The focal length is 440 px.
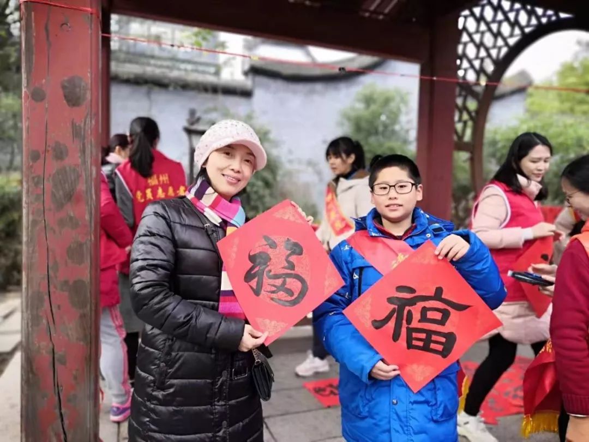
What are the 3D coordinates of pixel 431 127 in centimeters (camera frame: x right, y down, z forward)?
(143, -98, 462)

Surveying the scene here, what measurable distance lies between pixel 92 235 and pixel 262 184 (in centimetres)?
713

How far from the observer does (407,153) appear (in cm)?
1127

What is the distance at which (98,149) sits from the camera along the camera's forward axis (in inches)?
80.6

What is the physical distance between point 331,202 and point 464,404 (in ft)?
5.86

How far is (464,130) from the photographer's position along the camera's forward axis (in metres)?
5.24

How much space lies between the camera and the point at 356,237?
1797mm

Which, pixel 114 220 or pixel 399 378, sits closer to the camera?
pixel 399 378

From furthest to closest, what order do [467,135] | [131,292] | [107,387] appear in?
1. [467,135]
2. [107,387]
3. [131,292]

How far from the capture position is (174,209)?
1.58 m

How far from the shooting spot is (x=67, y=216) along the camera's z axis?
193 cm

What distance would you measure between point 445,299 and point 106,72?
154 inches

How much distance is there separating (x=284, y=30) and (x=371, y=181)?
269cm

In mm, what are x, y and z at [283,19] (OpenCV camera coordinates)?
(-100, -1799, 3953)

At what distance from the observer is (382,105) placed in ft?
38.0

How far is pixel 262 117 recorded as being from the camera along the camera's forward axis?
1066 centimetres

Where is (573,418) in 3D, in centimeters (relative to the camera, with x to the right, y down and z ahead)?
(103, 73, 164)

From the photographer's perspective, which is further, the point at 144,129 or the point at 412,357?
the point at 144,129

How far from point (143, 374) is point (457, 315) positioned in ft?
3.75

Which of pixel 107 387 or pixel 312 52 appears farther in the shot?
pixel 312 52

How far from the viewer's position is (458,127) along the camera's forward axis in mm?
5863

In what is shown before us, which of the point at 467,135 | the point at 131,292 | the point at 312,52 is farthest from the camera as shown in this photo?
the point at 312,52

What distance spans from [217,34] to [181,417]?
9.80 m
